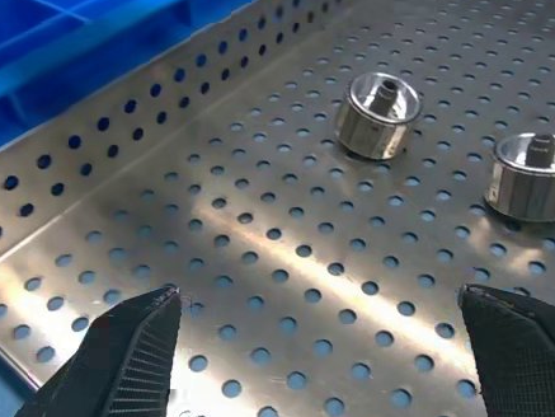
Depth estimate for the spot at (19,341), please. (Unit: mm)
192
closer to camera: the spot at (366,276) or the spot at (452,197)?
spot at (366,276)
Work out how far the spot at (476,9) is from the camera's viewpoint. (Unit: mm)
382
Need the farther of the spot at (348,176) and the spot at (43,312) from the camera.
spot at (348,176)
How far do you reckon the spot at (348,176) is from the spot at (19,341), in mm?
169
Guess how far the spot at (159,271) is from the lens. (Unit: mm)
218
